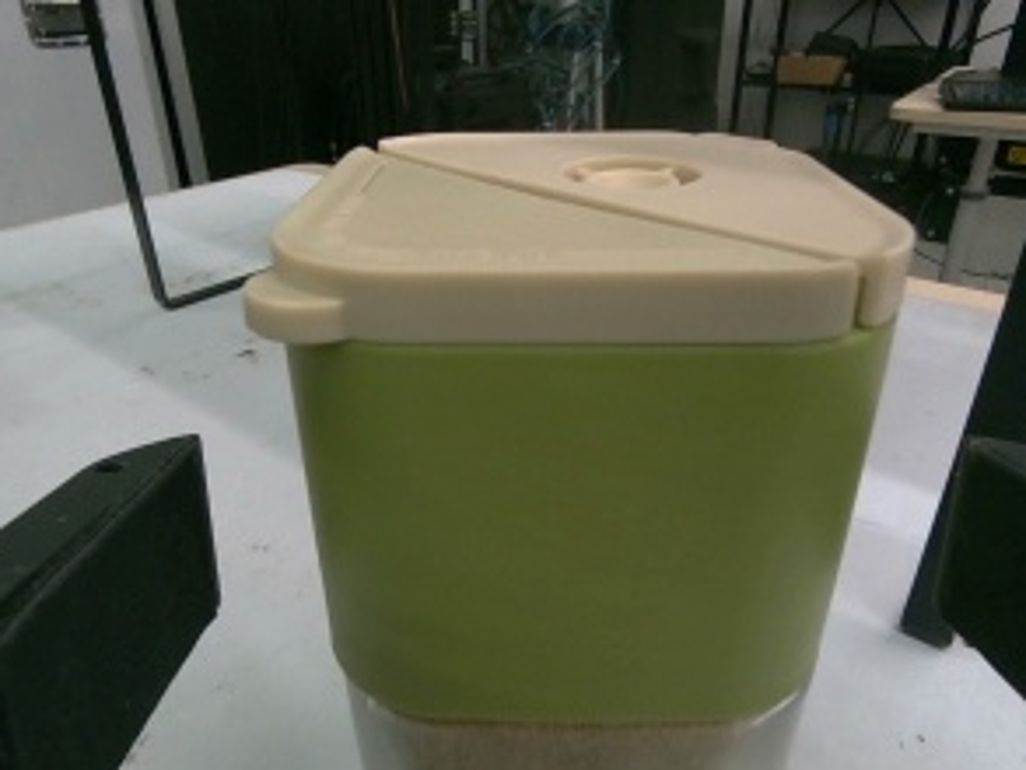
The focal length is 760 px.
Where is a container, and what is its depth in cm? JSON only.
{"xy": [586, 474], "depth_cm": 6.8}
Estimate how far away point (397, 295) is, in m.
0.062
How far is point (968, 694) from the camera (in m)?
0.173
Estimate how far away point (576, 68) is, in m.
2.219
